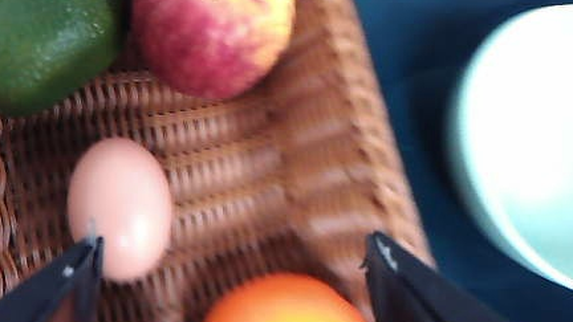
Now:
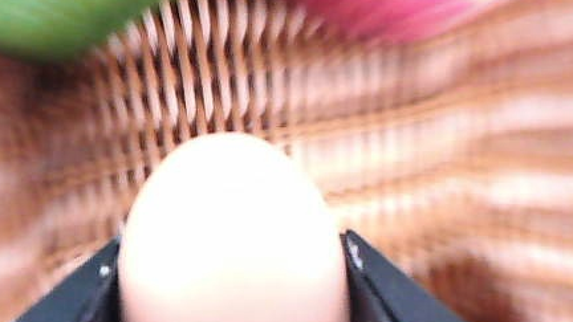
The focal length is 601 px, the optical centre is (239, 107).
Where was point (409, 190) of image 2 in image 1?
[244, 193]
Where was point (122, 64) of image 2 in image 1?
[60, 122]
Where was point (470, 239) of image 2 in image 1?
[284, 221]
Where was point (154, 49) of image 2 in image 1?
[80, 113]
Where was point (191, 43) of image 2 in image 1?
[104, 109]
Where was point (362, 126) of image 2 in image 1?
[212, 155]
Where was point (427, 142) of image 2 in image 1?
[253, 162]
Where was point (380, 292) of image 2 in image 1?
on the gripper
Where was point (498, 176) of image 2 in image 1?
[293, 177]
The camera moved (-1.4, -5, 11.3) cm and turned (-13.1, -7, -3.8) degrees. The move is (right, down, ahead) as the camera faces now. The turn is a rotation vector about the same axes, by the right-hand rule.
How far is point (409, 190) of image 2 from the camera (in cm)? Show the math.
Match in image 1: (244, 193)
Lens distortion: small
Without the rotation = (244, 193) rotated by (13.1, 7, 3.8) degrees = (317, 58)
Disparity in y = 58 - 190 = -132 px
Pixels from centre = 58 - 107 = -49 px
Depth = (focal length * move down - pixels from centre * move ahead) / disparity = (601 * (-5) - (-49) * 11.3) / (-132) = (-3005 - (-553.7)) / (-132) = -2451.3 / (-132) = 18.6 cm
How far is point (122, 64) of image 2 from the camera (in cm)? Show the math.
Match in image 1: (60, 122)
Lens distortion: small
Without the rotation = (60, 122) rotated by (13.1, 7, 3.8) degrees = (139, -25)
Disparity in y = -25 - 64 = -89 px
Pixels from centre = -25 - 107 = -132 px
Depth = (focal length * move down - pixels from centre * move ahead) / disparity = (601 * (-5) - (-132) * 11.3) / (-89) = (-3005 - (-1491.6)) / (-89) = -1513.4 / (-89) = 17.0 cm
